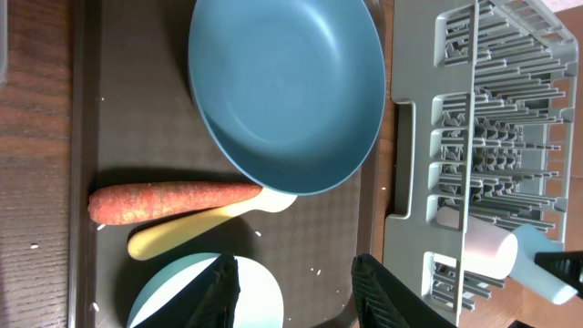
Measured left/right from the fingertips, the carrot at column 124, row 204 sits 0.109 m to the left.
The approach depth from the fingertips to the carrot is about 0.088 m.
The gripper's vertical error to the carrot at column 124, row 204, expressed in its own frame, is 0.035 m down.
